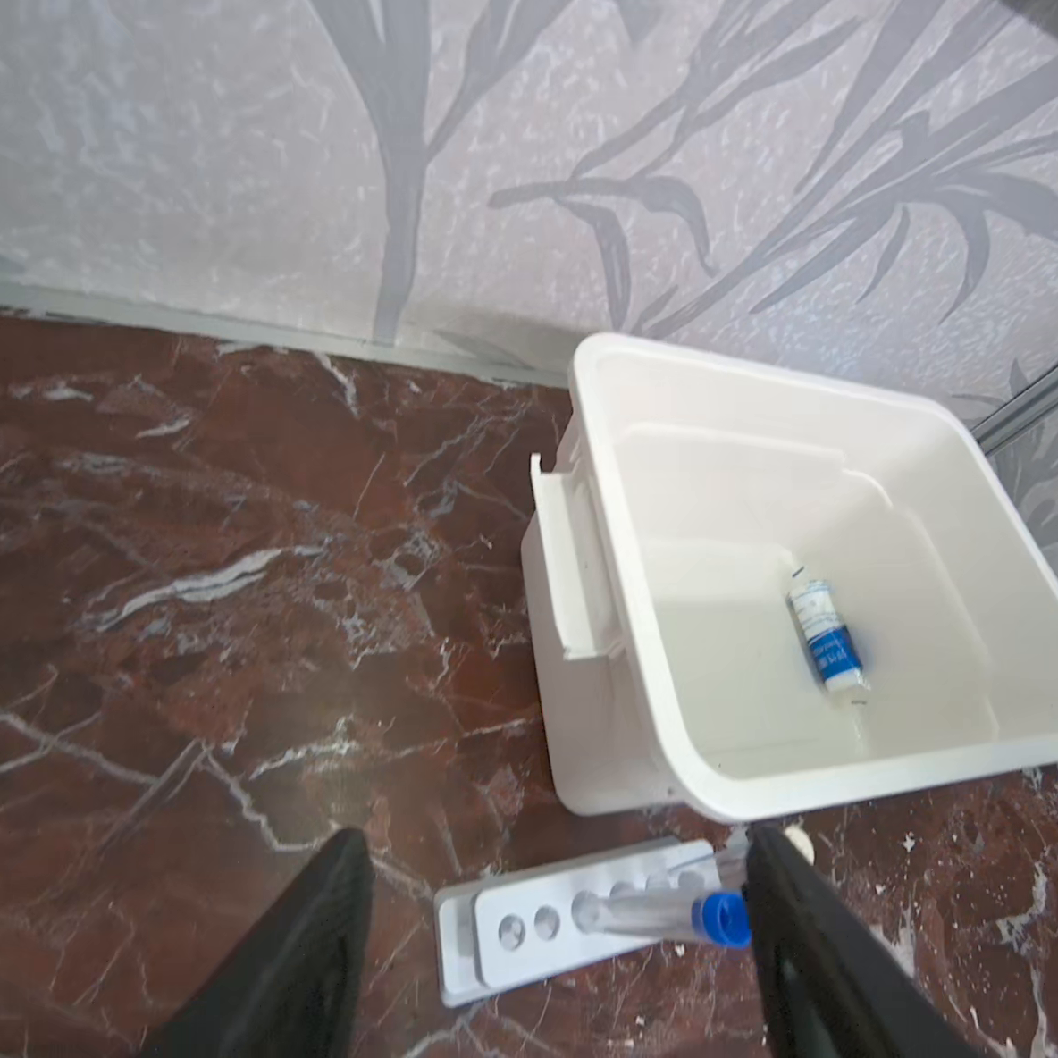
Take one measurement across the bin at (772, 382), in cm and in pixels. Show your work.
True size ≈ 24.4 cm
Edges: (783, 370), (851, 803)
Size in pixels = √((851 − 783)² + (803 − 370)²) = 438 px
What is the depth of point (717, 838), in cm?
40.3
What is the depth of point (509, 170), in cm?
43.2
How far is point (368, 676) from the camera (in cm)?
36.7
